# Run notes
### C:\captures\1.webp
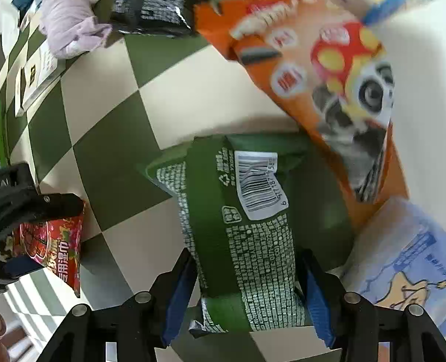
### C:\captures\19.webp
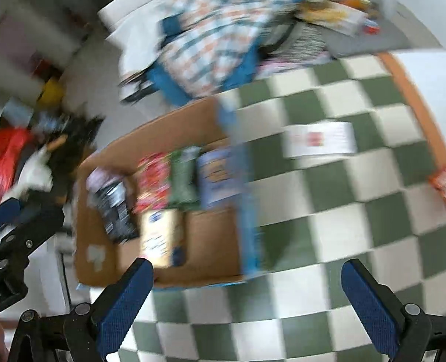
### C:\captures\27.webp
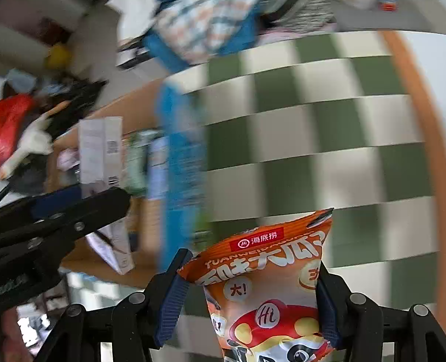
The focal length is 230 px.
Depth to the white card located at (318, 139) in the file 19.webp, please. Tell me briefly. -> Depth: 33.6 centimetres.
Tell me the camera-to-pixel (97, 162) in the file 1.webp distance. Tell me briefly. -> Looks like 13.1 centimetres.
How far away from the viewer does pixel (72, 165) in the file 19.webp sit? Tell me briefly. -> 166.0 centimetres, roughly.
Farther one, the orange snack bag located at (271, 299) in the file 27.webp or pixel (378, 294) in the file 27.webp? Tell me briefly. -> Pixel (378, 294) in the file 27.webp is farther.
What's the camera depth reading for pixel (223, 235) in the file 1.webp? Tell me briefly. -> Depth: 8.8 centimetres.
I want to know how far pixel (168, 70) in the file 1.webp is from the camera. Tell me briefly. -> Around 11.1 centimetres.
